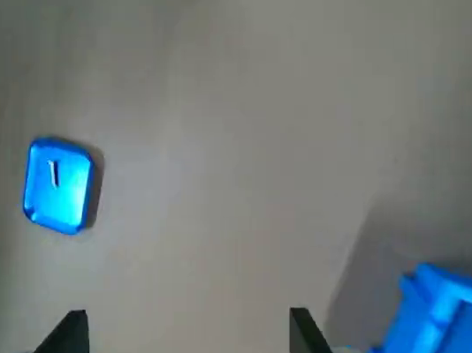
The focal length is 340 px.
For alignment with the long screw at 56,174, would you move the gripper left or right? Left
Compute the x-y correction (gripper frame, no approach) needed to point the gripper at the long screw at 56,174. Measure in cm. Left: 17.9 centimetres, up: 4.5 centimetres
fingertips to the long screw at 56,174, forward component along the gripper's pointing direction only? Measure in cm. 26.3 centimetres
